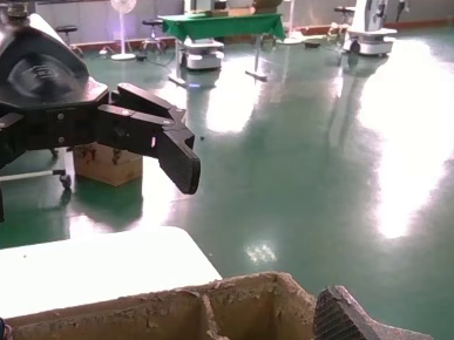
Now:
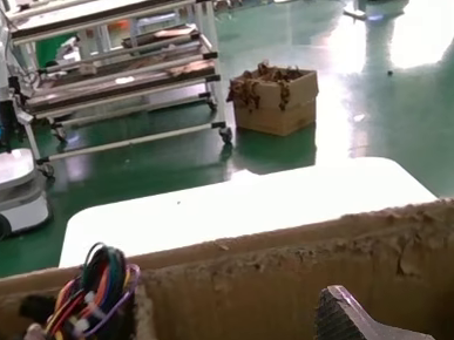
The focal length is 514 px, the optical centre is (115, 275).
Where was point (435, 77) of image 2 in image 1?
[235, 146]
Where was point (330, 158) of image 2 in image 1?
[153, 212]
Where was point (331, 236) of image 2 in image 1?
[113, 307]
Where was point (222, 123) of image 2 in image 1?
[62, 171]
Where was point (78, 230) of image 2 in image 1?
out of view
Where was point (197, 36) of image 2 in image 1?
hidden
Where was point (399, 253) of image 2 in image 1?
[147, 316]
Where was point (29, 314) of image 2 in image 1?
out of view
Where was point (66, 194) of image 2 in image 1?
out of view
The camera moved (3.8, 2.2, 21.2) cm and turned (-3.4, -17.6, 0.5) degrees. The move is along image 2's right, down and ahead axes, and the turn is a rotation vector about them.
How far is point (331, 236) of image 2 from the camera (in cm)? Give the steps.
Match in image 1: (113, 307)
Lens distortion: small
Corrected for the turn = (113, 307) rotated by (3.4, 17.6, -0.5) degrees = (276, 276)
Disparity in x = 276 − 331 = -55 px
Pixels from centre = 276 − 115 = 161 px
Depth = (focal length × move right − pixels from centre × move ahead) ÷ disparity = (514 × 3.8 − 161 × 21.2) ÷ (-55) = (1953.2 − 3413.2) ÷ (-55) = -1460 ÷ (-55) = 26.5 cm
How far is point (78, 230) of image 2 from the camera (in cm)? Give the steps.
Match in image 1: out of view, so can't triangulate
Estimated depth ≈ 90.3 cm
